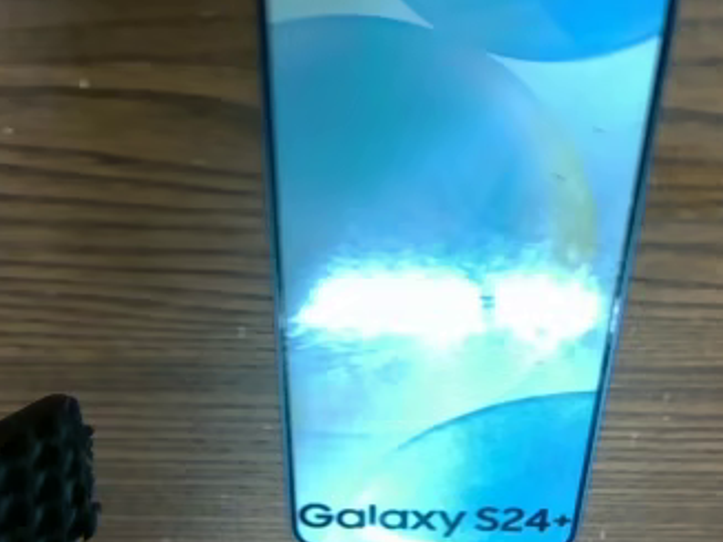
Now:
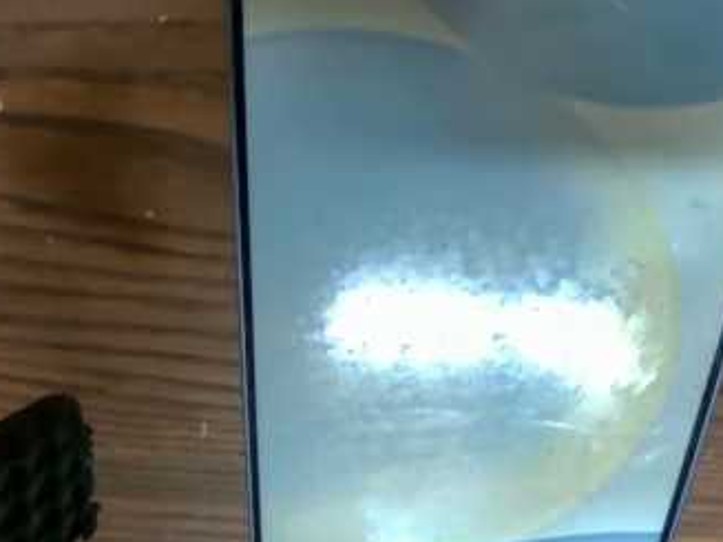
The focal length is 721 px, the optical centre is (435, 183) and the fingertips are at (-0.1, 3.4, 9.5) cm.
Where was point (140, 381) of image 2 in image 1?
[191, 295]
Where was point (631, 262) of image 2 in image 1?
[554, 177]
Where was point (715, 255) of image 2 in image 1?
[615, 169]
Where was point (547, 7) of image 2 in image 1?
out of view
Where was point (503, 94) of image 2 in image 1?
[455, 58]
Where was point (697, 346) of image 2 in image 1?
[609, 241]
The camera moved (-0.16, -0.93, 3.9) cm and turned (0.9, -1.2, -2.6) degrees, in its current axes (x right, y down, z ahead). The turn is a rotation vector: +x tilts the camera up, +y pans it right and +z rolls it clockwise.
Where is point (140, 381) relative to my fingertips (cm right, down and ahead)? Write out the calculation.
Match in image 1: (191, 295)
Lens distortion: small
Corrected for the turn = (191, 295) rotated by (-0.9, 1.2, 2.6) degrees = (202, 295)
Disparity in y = 295 − 381 = -86 px
Pixels from centre = 295 − 183 = 112 px
Depth = (focal length × move down − pixels from centre × move ahead) ÷ disparity = (721 × (-0.93) − 112 × 3.9) ÷ (-86) = (-670.53 − 436.8) ÷ (-86) = -1107.33 ÷ (-86) = 12.9 cm
Right of the camera = (x − centre x) × depth ÷ focal length = (140 − 435) × 12.9 ÷ 721 = -5.3 cm
Down from the camera = (y − centre y) × depth ÷ focal length = (381 − 183) × 12.9 ÷ 721 = 3.5 cm
Offset = (right, down, depth) − fingertips = (-5.3, 3.5, 12.9) − (-0.1, 3.4, 9.5) = (-5.2, 0.1, 3.4) cm
Between the fingers? no
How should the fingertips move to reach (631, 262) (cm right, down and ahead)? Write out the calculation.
Match in image 1: (554, 177)
Lens distortion: small
Corrected for the turn = (554, 177) rotated by (-0.9, 1.2, 2.6) degrees = (569, 194)
Disparity in y = 194 − 262 = -68 px
Pixels from centre = 194 − 183 = 11 px
Depth = (focal length × move down − pixels from centre × move ahead) ÷ disparity = (721 × (-0.93) − 11 × 3.9) ÷ (-68) = (-670.53 − 42.9) ÷ (-68) = -713.43 ÷ (-68) = 10.5 cm
Right of the camera = (x − centre x) × depth ÷ focal length = (631 − 435) × 10.5 ÷ 721 = 2.9 cm
Down from the camera = (y − centre y) × depth ÷ focal length = (262 − 183) × 10.5 ÷ 721 = 1.2 cm
Offset = (right, down, depth) − fingertips = (2.9, 1.2, 10.5) − (-0.1, 3.4, 9.5) = (3.0, -2.2, 1.0) cm
Between the fingers? no
